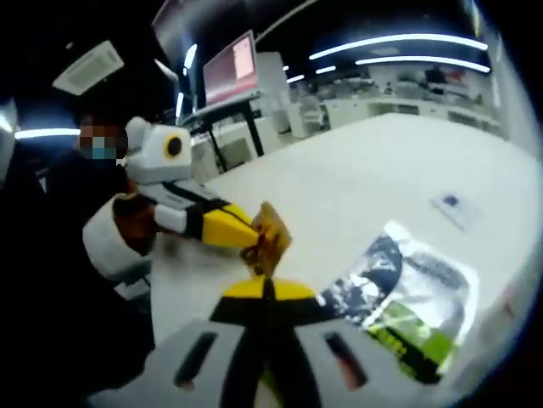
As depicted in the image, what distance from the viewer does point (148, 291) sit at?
25.9cm

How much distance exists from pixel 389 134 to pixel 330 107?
257.2 cm

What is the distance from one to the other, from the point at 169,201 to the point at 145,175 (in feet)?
0.148

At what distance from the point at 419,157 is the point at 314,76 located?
5.106 metres

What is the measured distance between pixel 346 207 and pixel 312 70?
529.9cm

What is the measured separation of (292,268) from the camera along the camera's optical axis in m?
0.148

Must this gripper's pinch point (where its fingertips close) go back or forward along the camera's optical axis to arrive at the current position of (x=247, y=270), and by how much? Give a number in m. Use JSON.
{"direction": "forward", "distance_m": 0.031}

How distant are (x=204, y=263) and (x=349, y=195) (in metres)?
0.199

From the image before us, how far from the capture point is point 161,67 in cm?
82.7

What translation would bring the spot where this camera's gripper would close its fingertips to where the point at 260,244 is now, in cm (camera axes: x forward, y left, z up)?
(2.2, 2.0, 1.9)

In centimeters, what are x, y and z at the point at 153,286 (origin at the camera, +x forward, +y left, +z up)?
(16.1, 14.0, -10.0)

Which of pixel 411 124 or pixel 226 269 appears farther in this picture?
pixel 411 124

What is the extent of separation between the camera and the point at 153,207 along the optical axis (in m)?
0.147

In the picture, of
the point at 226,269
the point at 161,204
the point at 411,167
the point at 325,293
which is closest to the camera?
the point at 325,293

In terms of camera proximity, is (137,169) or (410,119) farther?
(410,119)

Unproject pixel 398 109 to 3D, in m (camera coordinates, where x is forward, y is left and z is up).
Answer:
(1.989, -2.029, 1.472)

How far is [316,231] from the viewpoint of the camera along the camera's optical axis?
0.588ft

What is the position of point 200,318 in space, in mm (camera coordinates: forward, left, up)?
(120, 59, -99)

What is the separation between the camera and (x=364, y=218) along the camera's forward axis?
173 millimetres

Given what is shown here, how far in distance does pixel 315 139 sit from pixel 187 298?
0.509 meters

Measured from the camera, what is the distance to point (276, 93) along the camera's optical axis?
12.963 ft

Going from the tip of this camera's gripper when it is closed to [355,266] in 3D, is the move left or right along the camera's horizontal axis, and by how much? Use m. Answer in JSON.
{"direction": "right", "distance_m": 0.059}

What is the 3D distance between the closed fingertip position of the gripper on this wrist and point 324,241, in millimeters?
58

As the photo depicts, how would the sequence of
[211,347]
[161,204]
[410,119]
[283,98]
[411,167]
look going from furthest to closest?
[283,98] → [410,119] → [411,167] → [161,204] → [211,347]

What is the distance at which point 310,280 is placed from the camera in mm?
132

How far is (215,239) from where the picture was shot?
14.7cm

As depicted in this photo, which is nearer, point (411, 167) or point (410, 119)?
point (411, 167)
